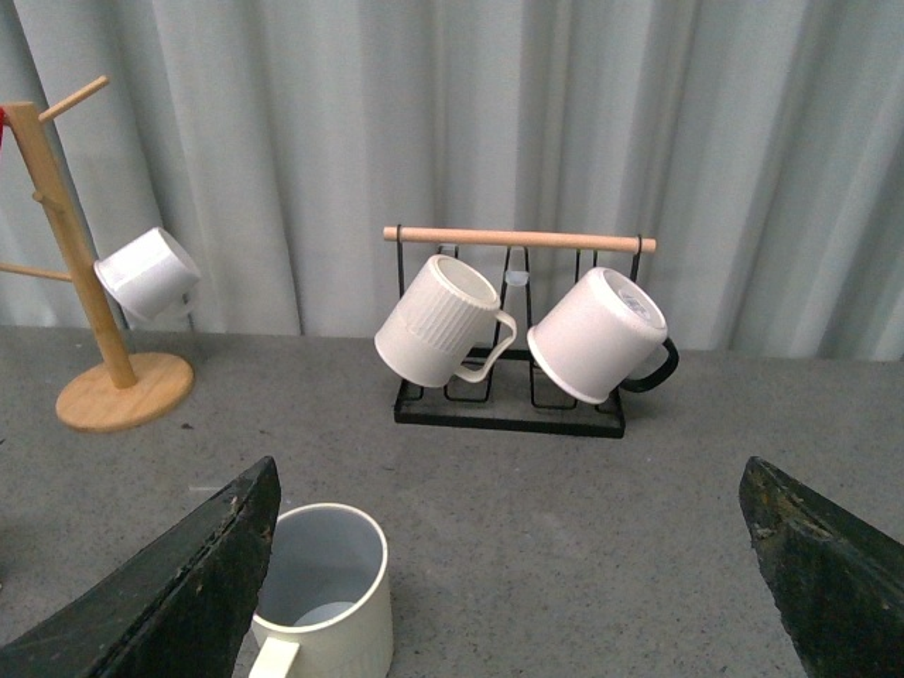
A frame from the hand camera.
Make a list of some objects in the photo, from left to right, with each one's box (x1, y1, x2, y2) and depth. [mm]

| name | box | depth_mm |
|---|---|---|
| wooden mug tree | [0, 76, 194, 432] | 587 |
| gray curtain | [0, 0, 904, 360] | 561 |
| white mug | [95, 227, 201, 322] | 524 |
| white mug | [250, 503, 393, 678] | 384 |
| white mug | [374, 254, 517, 387] | 489 |
| black metal dish rack | [394, 226, 644, 438] | 594 |
| white mug | [527, 267, 678, 404] | 465 |

